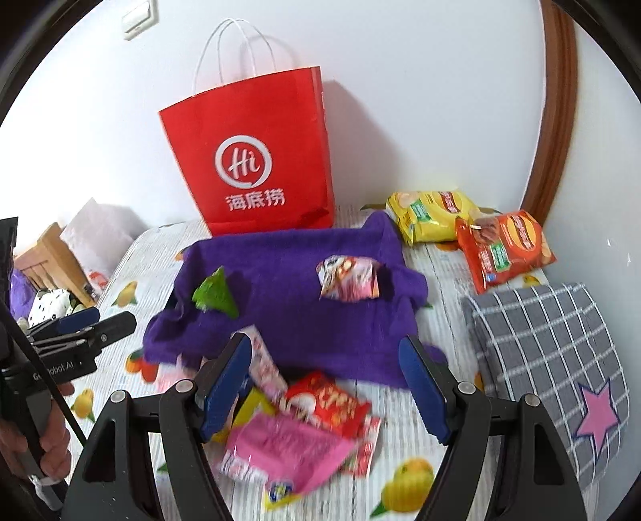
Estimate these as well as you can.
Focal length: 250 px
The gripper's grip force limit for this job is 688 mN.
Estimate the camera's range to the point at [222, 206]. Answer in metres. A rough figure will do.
The point at [222, 206] lies at roughly 0.37 meters from the camera.

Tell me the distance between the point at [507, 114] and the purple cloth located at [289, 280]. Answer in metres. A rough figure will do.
distance from the point at [507, 114] to the purple cloth located at [289, 280] is roughly 0.53 meters

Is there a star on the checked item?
Yes, a pink one.

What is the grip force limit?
The grip force limit is 688 mN.

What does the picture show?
A robot gripper reaches over a fruit-patterned tablecloth holding a purple cloth, colourful snack packets, a red paper bag and a grey checked item.

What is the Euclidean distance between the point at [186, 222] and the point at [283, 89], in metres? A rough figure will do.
The Euclidean distance from the point at [186, 222] to the point at [283, 89] measures 0.41 meters.

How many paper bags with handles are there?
There is one paper bag with handles.

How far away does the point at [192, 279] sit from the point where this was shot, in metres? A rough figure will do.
The estimated depth of the point at [192, 279] from the camera is 0.35 meters.

